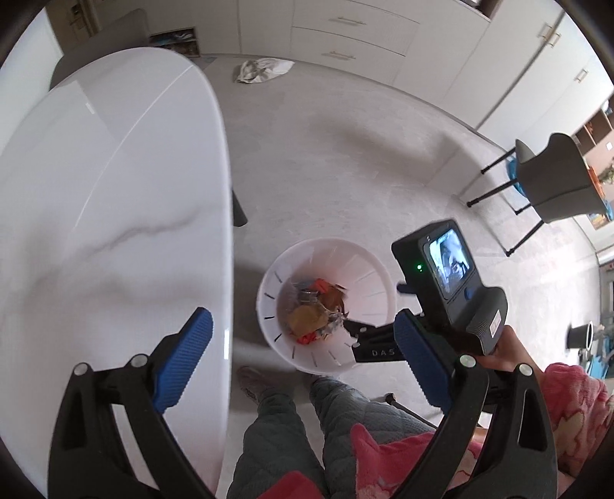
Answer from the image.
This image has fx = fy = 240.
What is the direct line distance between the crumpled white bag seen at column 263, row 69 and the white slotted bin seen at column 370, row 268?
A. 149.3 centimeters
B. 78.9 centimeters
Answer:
A.
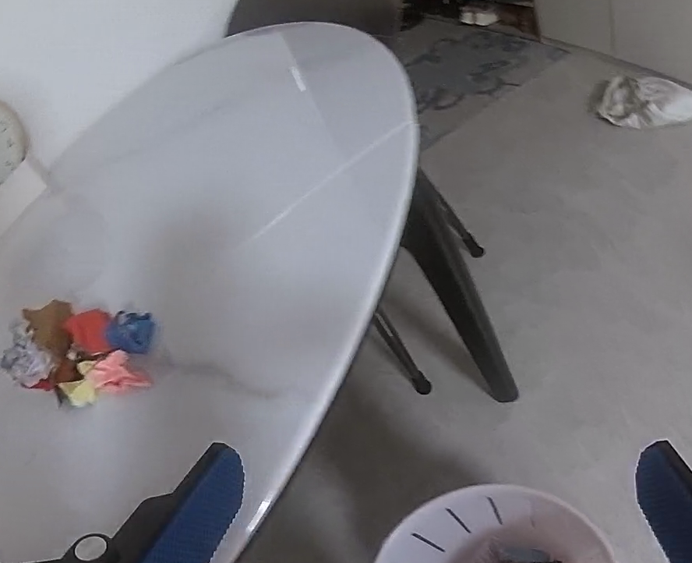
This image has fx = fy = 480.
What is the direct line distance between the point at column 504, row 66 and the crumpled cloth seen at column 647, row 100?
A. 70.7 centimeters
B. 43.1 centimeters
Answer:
A.
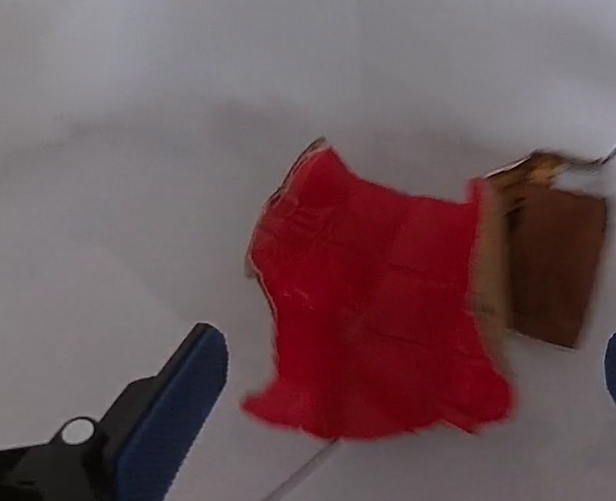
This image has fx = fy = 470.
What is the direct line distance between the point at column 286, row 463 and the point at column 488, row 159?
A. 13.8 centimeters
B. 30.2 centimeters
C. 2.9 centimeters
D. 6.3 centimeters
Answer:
A.
